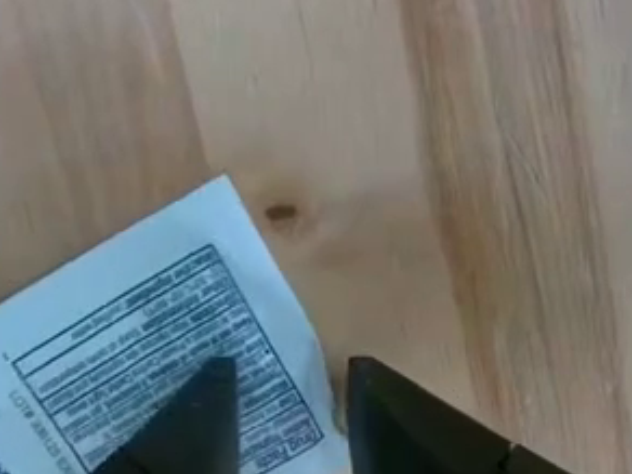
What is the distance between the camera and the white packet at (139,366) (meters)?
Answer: 0.104
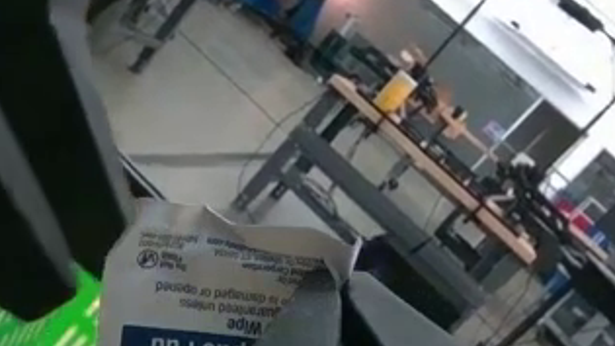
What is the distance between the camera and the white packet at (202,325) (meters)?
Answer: 0.105
